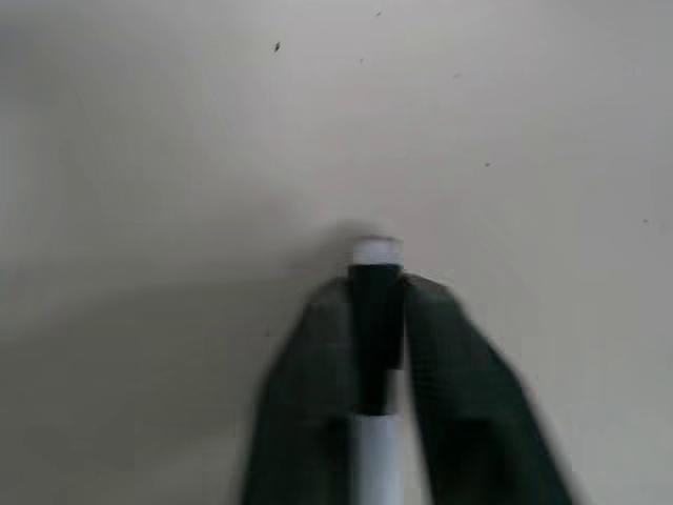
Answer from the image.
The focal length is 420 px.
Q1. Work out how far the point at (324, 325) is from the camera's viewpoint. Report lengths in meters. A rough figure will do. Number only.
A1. 0.07

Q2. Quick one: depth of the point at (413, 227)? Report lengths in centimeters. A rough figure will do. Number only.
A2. 11

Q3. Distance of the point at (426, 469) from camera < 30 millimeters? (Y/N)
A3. N

